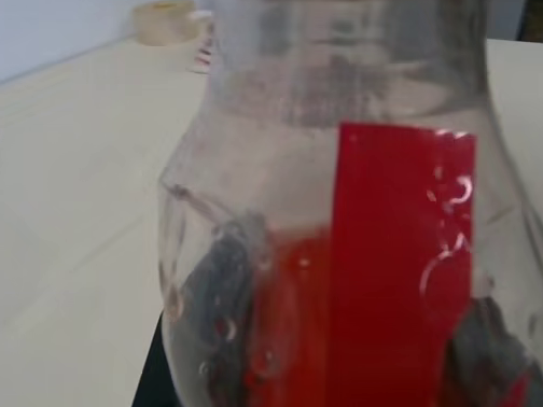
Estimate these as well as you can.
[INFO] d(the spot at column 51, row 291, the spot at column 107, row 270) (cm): 4
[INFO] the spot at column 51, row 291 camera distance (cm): 27
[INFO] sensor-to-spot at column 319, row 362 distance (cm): 8
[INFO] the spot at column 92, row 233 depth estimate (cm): 32
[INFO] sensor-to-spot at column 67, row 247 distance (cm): 31
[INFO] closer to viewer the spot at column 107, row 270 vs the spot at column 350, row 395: spot at column 350, row 395
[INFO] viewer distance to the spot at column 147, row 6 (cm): 73
